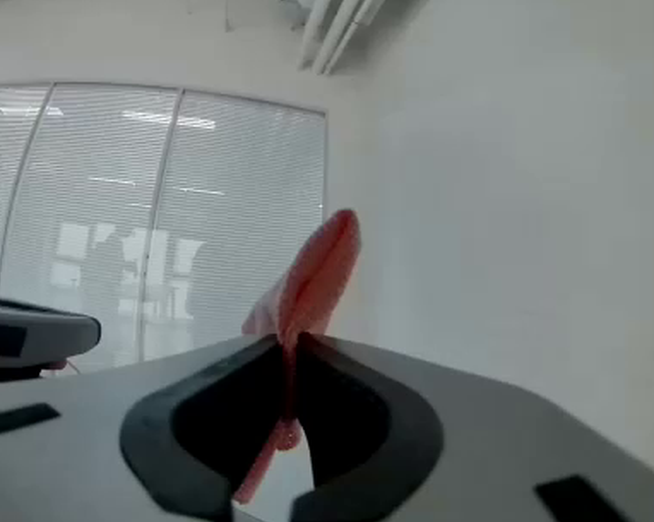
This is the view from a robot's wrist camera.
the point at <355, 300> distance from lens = 170 centimeters
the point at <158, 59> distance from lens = 129 centimeters
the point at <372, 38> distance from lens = 165 centimeters
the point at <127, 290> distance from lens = 129 centimeters
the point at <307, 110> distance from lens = 172 centimeters
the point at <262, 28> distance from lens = 159 centimeters
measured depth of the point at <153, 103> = 132 centimeters
